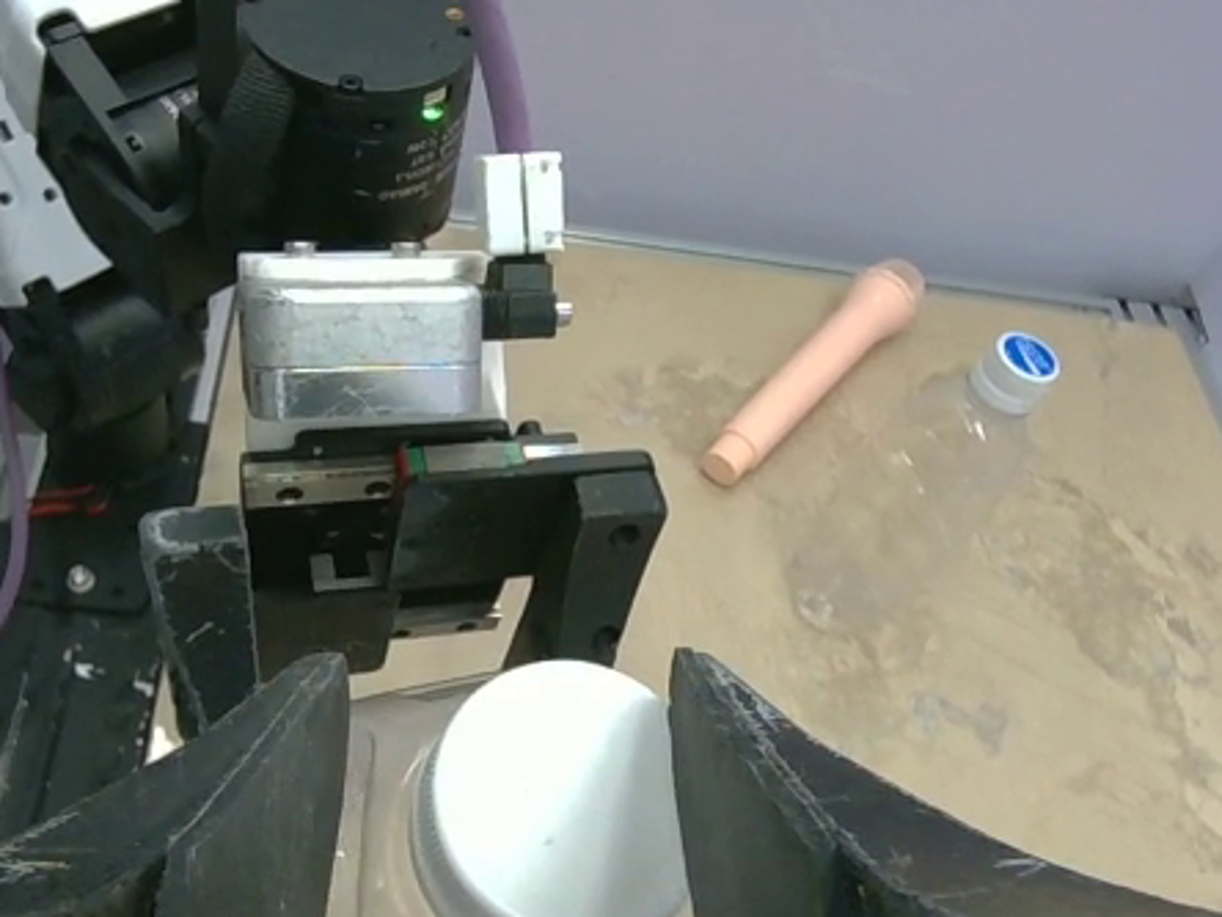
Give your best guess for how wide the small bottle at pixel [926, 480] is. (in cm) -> 9.0
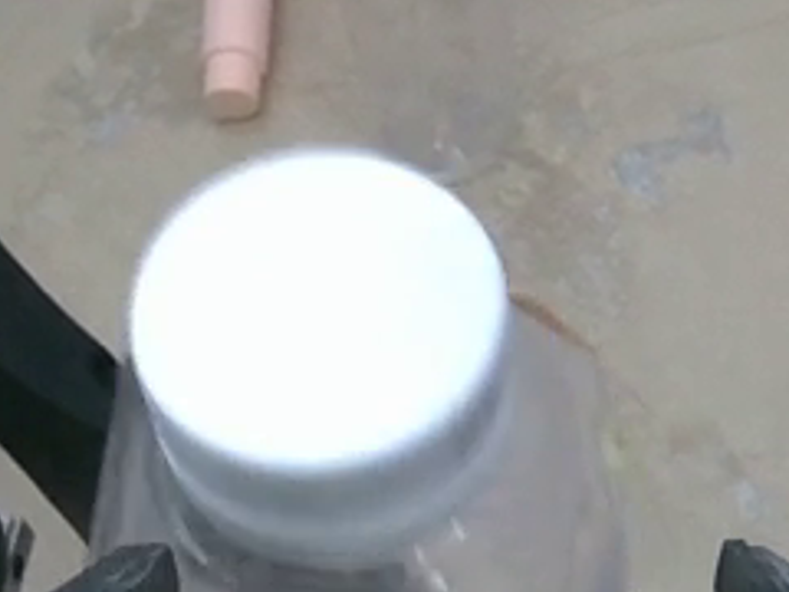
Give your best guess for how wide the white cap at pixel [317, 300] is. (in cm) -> 3.6
